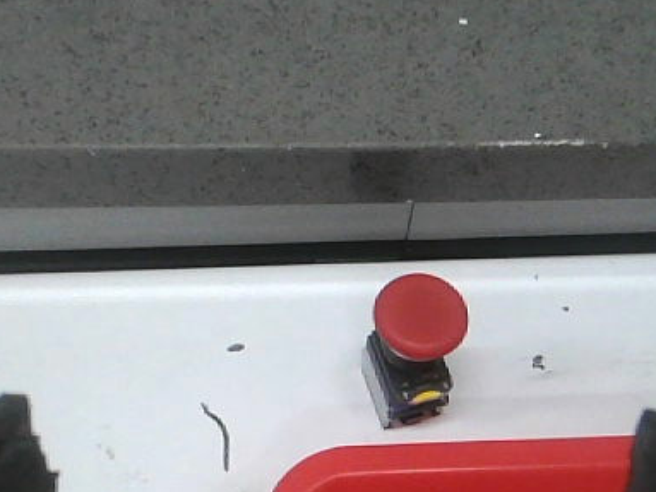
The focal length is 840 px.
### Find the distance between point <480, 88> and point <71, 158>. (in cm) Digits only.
18.0

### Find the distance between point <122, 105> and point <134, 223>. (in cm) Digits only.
6.3

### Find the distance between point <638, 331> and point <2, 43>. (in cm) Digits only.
32.9

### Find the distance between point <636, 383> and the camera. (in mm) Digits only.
397

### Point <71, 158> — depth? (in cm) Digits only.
35.6

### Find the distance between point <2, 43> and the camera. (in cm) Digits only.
38.6

